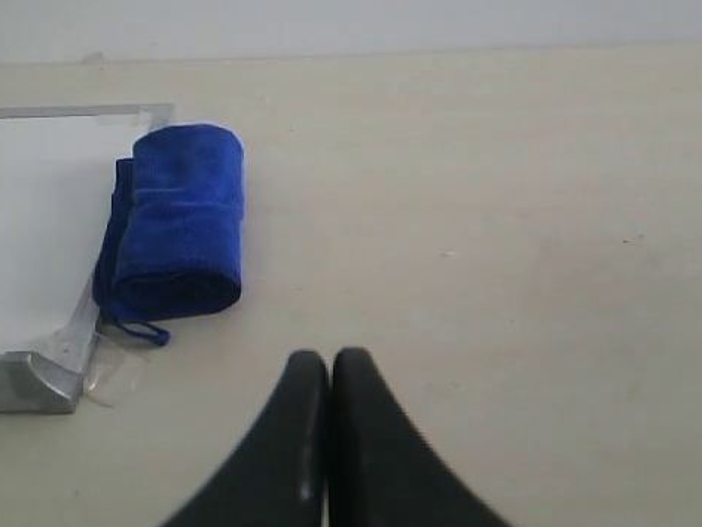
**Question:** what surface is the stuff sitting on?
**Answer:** A pale beige, wood-look tabletop

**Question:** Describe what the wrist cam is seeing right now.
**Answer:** A rolled or folded blue cloth with a cord at its lower end sits on the left, against a white board-like object with silver edging that's cut off by the frame. The dark gripper fingers come up from the bottom centre, close together. The right side is mostly clear.

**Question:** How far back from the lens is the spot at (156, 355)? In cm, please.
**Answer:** 37.1

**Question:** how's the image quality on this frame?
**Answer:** It's a bit soft and low-res, with fairly even lighting, but the main objects are still easy to make out.

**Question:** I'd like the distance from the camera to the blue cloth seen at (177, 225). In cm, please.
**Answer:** 39.4

